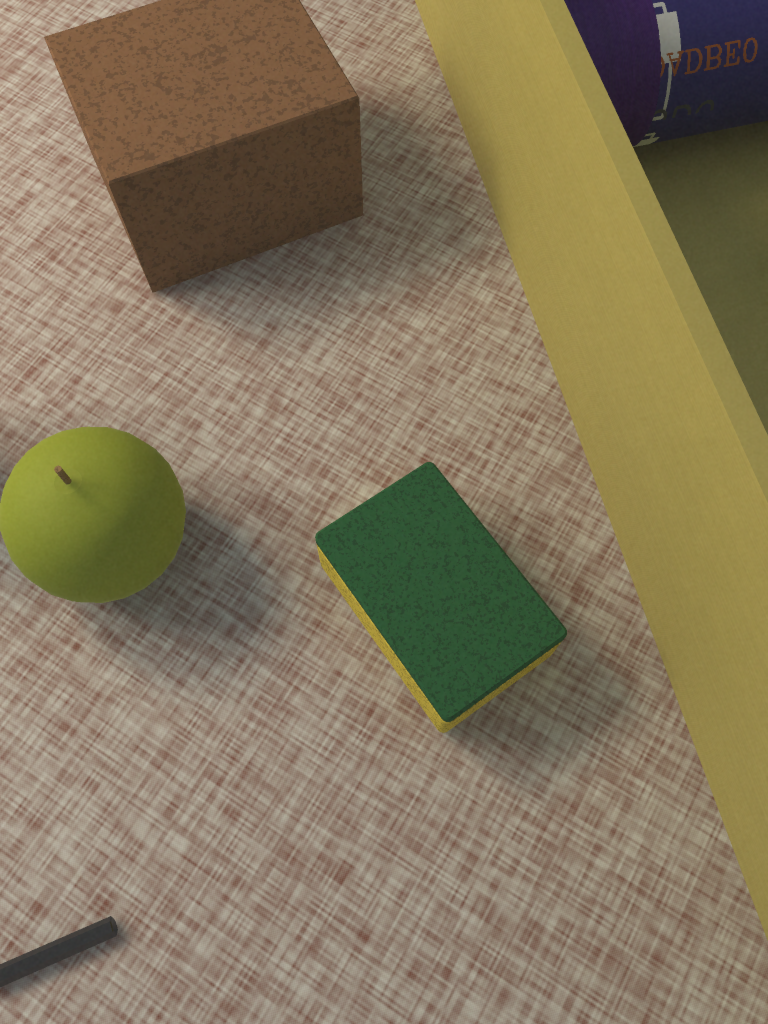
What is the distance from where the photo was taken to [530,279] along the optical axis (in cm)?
39.8

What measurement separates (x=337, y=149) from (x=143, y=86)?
0.085 m

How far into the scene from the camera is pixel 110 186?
34.6 cm

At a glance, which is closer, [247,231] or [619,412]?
[619,412]

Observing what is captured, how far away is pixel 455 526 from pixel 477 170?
0.692ft

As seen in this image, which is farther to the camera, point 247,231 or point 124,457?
point 247,231

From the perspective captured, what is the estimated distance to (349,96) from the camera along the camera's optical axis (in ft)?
1.187

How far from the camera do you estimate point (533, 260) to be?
38.8 centimetres

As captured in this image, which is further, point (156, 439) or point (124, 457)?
point (156, 439)

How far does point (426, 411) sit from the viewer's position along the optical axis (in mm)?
387

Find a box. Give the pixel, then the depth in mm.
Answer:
(214, 128), 355 mm

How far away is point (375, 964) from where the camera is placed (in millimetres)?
303

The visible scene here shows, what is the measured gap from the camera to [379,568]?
323mm

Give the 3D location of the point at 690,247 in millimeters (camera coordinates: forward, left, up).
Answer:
(417, -148, 128)

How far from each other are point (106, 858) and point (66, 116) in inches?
14.45

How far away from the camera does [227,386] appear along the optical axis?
15.43 inches

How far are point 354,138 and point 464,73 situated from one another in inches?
3.39

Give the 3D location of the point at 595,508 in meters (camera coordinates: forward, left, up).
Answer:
(0.369, -0.090, 0.001)
